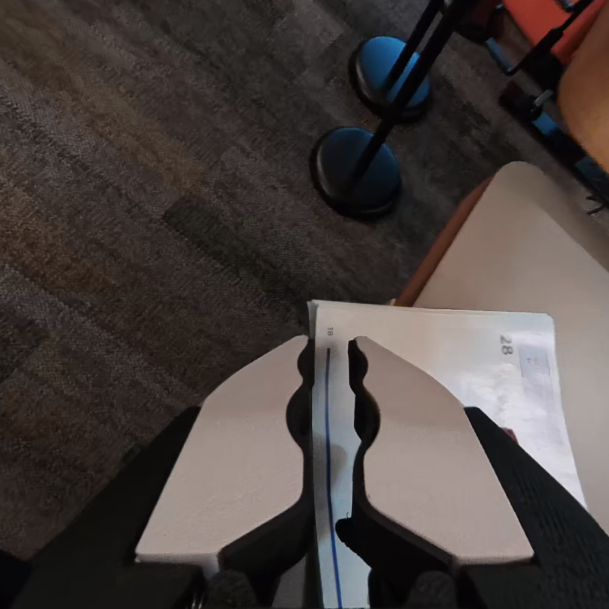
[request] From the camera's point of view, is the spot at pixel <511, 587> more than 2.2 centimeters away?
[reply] Yes
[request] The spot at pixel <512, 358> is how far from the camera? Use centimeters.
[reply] 17.6
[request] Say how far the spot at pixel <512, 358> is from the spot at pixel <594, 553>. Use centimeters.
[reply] 13.3
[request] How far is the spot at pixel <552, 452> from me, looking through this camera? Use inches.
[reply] 6.6
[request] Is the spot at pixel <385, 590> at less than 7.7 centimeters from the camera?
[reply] No
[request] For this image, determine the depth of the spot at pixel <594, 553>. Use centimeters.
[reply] 5.5
